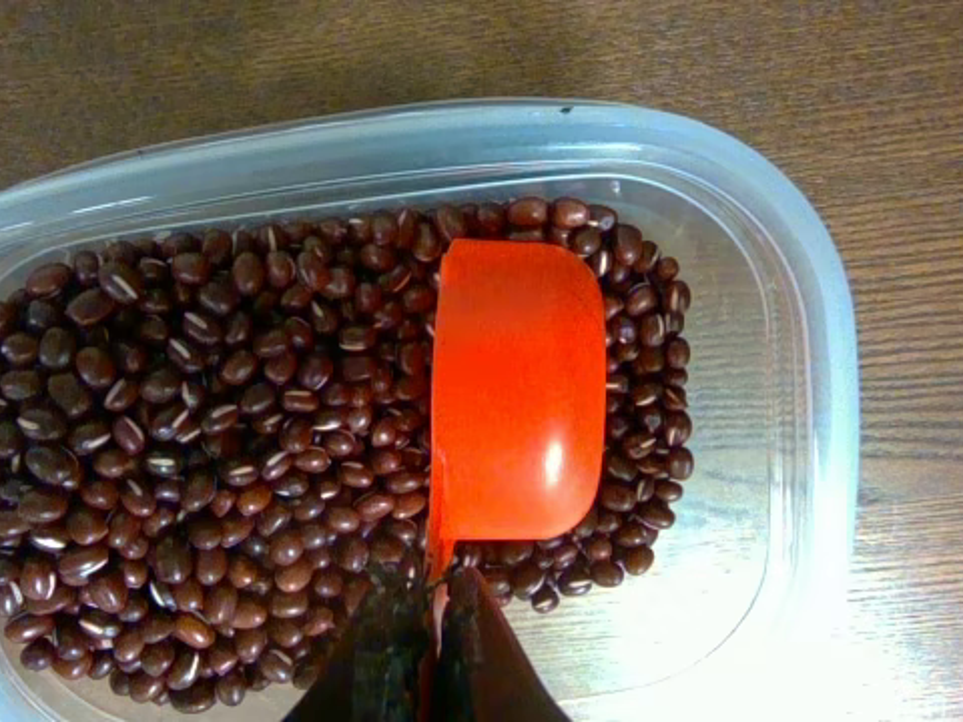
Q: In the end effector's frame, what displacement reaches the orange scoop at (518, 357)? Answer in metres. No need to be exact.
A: right 0.01 m, up 0.03 m, forward 0.03 m
